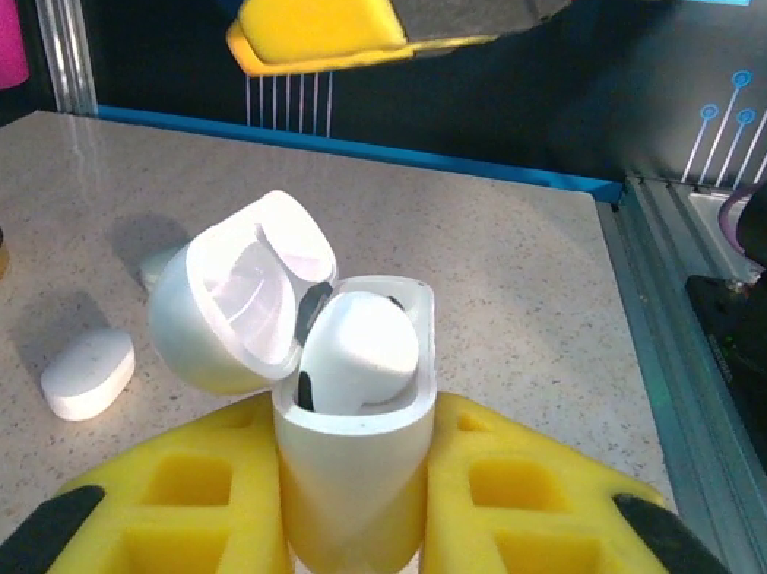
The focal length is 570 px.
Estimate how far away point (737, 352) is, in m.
0.386
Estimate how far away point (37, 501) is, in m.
0.283
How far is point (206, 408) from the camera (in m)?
0.340
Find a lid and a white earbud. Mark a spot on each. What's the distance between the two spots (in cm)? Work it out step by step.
Lid: pixel (228, 310), depth ≈ 6.9 cm
White earbud: pixel (363, 343), depth ≈ 7.2 cm
Difference in the image plane ≈ 1.7 cm
Depth difference = 7.2 − 6.9 = 0.3 cm
Straight-line distance = √(difference in the image plane² + depth difference²) = √(1.7² + 0.3²) = 1.7 cm
